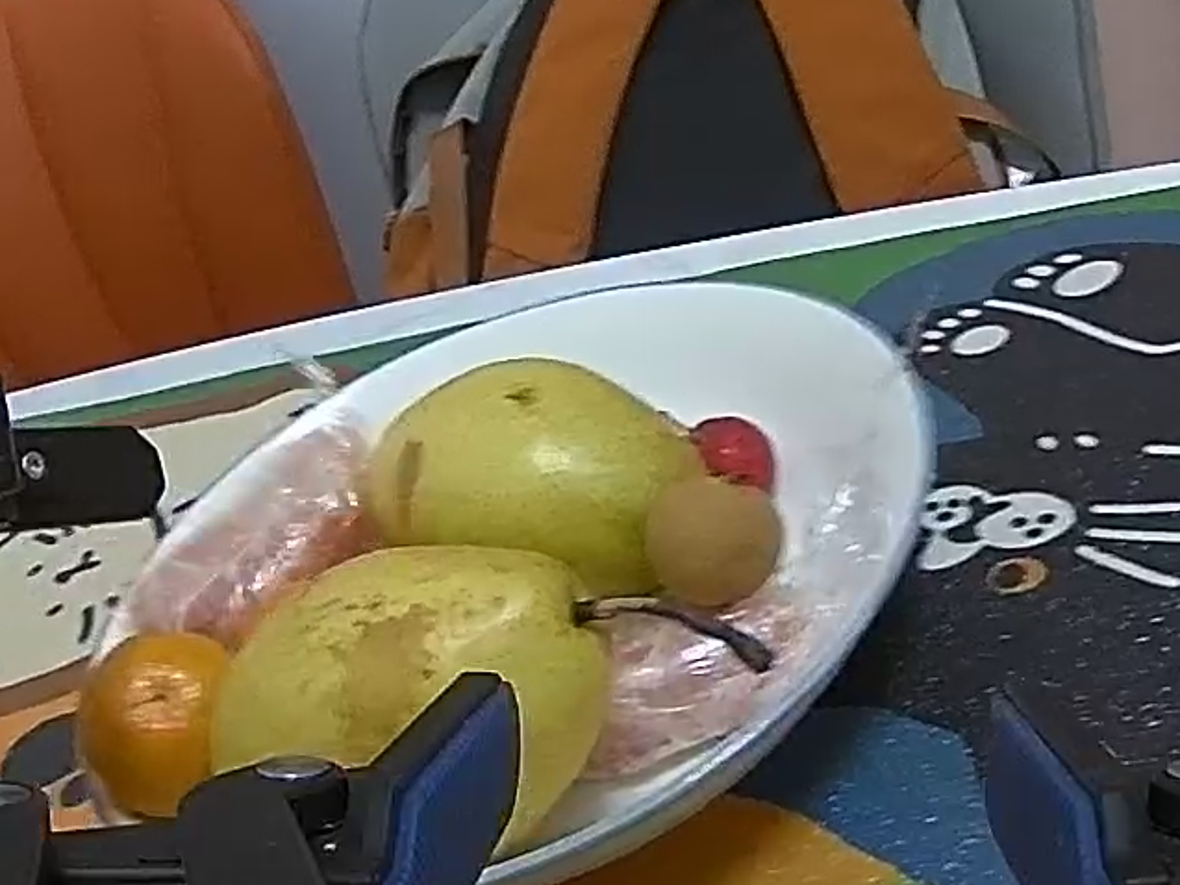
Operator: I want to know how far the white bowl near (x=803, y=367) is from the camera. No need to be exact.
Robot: 33 centimetres
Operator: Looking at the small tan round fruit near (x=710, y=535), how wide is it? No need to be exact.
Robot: 3 centimetres
